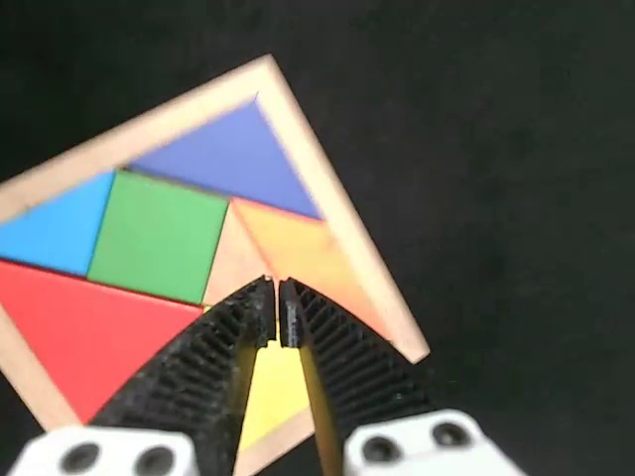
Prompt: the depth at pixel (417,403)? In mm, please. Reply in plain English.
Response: 87 millimetres.

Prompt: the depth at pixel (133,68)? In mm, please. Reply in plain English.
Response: 148 millimetres.

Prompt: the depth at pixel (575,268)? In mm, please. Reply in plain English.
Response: 191 millimetres.

